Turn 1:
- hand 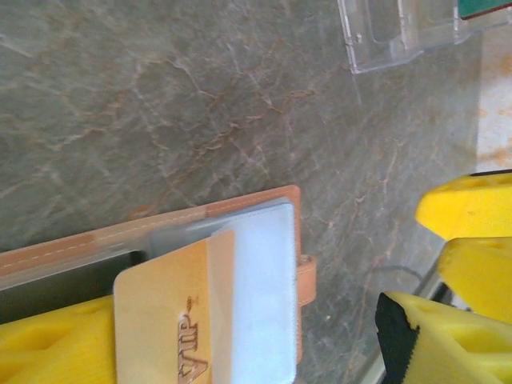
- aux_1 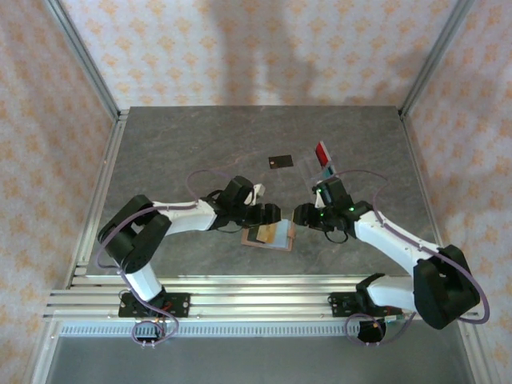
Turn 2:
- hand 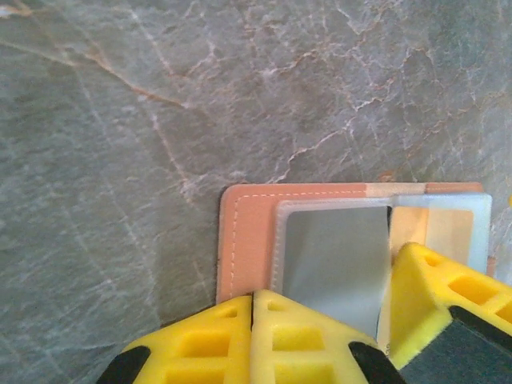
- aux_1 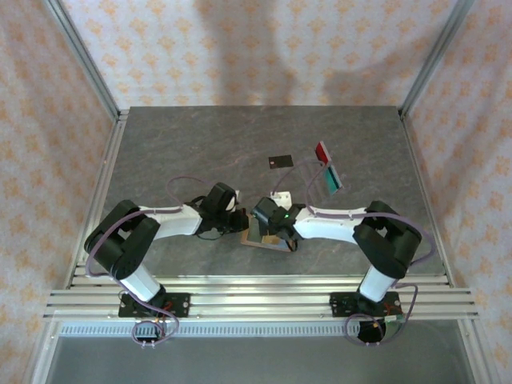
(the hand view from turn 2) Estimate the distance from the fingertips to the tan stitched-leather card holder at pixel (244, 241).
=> 2.1cm
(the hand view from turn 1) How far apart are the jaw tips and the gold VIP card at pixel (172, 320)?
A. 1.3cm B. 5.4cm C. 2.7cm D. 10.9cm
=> C
